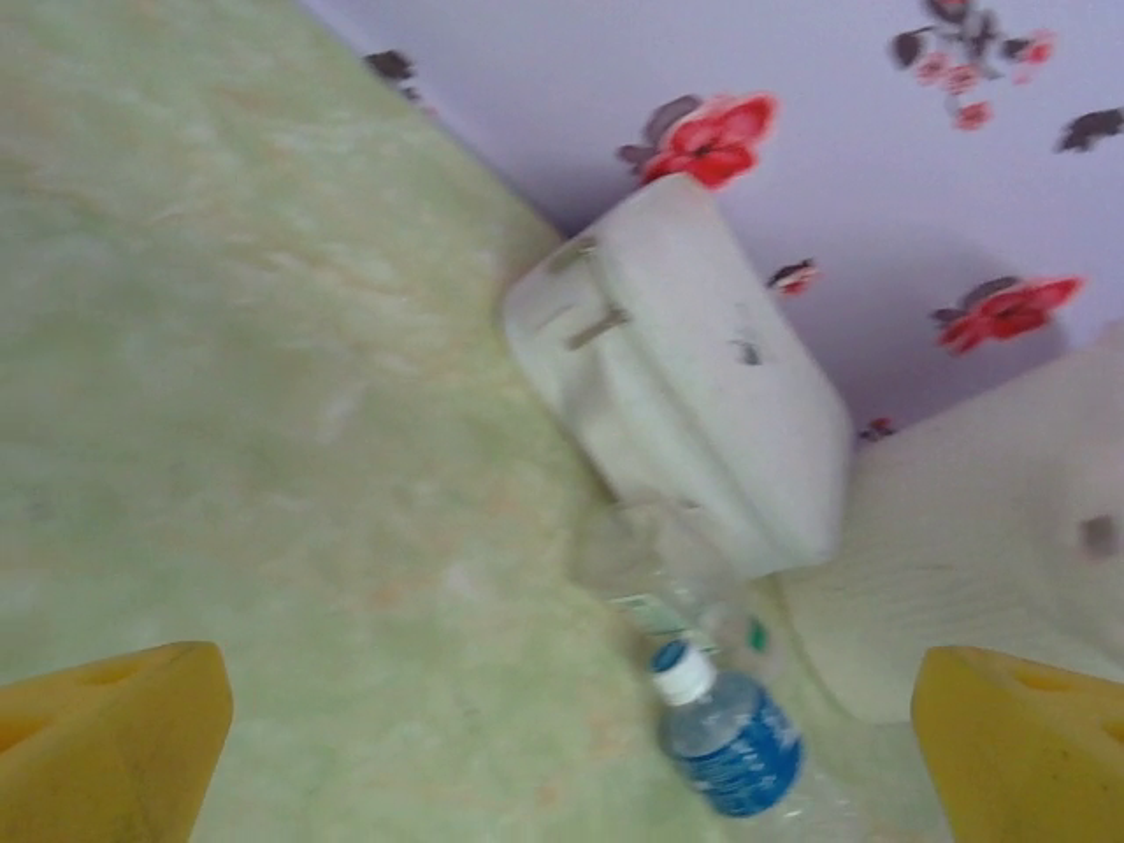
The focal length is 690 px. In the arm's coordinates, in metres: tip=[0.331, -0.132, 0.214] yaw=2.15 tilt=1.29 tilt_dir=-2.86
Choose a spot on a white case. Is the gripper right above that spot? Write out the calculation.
White case: at (657, 346)
Spot straight below the gripper: (101, 792)
Gap right in the image ≈ 0.165 m
Gap up in the image ≈ 0.234 m
Image right, in the arm's axes = (cos(yaw), sin(yaw)) = (cos(2.15), sin(2.15)) = (-0.547, 0.837)
Image up, in the arm's axes = (-sin(yaw), cos(yaw)) = (-0.837, -0.547)
Move = gap right × image right + gap up × image up = 0.165 × (-0.547, 0.837) + 0.234 × (-0.837, -0.547) = (-0.286, 0.010) m
Target = tip + move = (0.331, -0.132) + (-0.286, 0.010) = (0.045, -0.122) m
Length of the move = √((-0.286)² + 0.010²) = 0.286 m
Lined up (within 0.02 m)? 0.286 ≥ 0.02, so no
